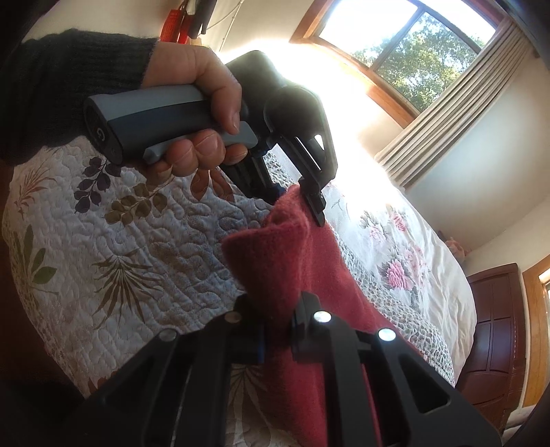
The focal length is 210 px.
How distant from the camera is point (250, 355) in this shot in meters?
0.07

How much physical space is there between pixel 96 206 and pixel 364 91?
1.86 m

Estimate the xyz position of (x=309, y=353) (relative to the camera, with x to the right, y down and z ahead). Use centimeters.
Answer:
(1.3, 4.9, 6.9)

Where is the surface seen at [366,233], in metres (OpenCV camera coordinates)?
(0.343, 0.031, 0.755)

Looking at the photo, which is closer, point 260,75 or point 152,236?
point 260,75

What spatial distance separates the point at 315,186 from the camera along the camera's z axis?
0.20 meters

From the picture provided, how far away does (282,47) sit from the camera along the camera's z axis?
59.92 inches

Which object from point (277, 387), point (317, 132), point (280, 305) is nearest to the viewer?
point (280, 305)

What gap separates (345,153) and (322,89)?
0.97m

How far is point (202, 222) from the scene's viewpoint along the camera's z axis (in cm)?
26.9

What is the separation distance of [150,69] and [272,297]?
123 mm

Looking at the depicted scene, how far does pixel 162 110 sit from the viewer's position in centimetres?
8.1

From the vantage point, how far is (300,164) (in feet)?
0.60

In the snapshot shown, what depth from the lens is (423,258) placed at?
807 mm

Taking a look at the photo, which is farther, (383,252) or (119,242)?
(383,252)

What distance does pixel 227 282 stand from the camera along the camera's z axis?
0.851ft

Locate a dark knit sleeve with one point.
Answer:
[69, 78]
